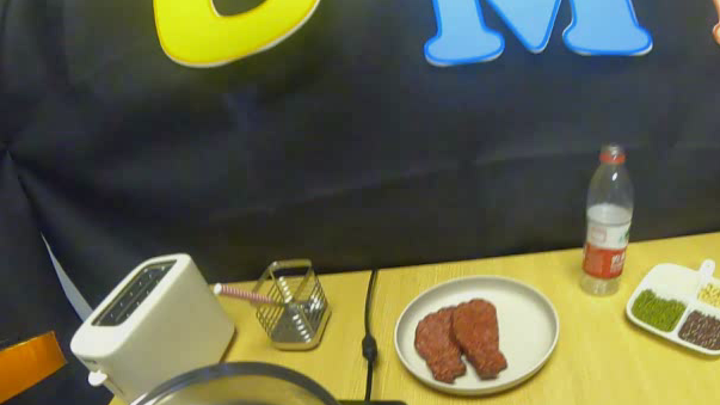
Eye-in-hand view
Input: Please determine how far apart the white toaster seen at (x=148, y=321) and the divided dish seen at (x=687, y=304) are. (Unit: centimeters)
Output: 66.6 cm
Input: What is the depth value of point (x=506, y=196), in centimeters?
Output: 55.9 cm
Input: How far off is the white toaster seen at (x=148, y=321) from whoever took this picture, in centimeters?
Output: 36.7 cm
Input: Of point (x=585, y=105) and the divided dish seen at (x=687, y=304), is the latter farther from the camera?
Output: No
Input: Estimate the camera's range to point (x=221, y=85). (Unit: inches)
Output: 21.2 in
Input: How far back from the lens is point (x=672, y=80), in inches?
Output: 16.2 in
